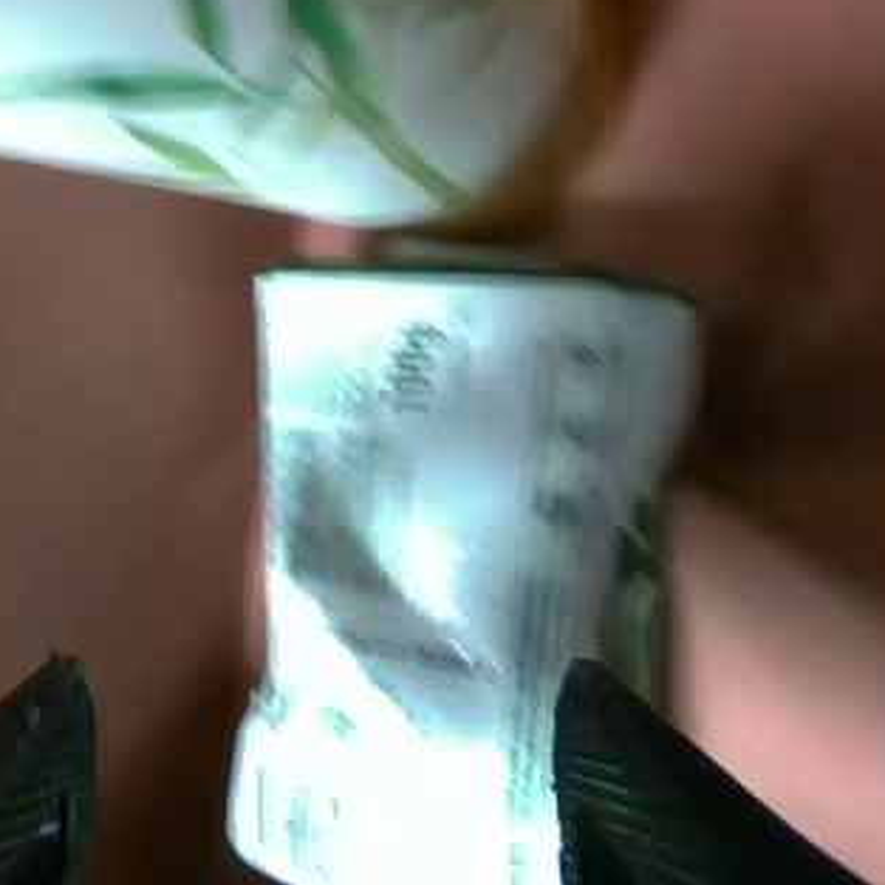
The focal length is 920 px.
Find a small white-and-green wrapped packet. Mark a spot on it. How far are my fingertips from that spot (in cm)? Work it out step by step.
Where the fingertips would meet: at (323, 734), depth ≈ 9.5 cm
Small white-and-green wrapped packet: at (462, 544), depth ≈ 11.0 cm
Ahead = object depth - fingertip depth = 11.0 - 9.5 = 1.5 cm
Right of the fingertips ≈ 1.7 cm
Down from the fingertips ≈ -1.7 cm
Straight-line distance = √(ahead² + right² + down²) = √(1.5² + 1.7² + (-1.7)²) = 2.8 cm
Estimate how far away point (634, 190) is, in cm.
12.7
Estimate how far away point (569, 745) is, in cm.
8.9
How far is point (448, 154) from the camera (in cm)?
10.2
